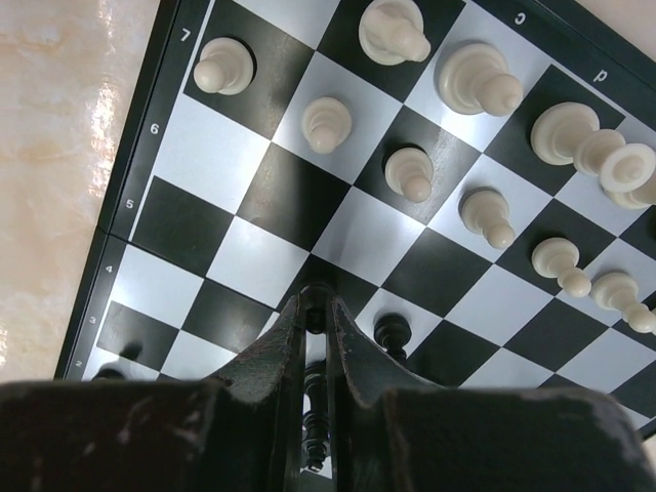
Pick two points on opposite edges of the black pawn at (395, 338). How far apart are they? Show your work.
Actual span ≈ 1.4 cm
Edge pixels: (374, 335), (408, 341)
Apparent span = √((408 - 374)² + (341 - 335)²) = 35 px
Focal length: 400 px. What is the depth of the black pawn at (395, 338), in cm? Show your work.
Depth = focal length · actual span / apparent span = 400 · 1.4 / 35 = 16.0 cm
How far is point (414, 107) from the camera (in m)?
0.13
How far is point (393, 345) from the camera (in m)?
0.16
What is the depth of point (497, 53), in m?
0.11
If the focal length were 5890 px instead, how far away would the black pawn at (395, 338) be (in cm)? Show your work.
Depth = focal length · actual span / apparent span = 5890 · 1.4 / 35 = 235.6 cm
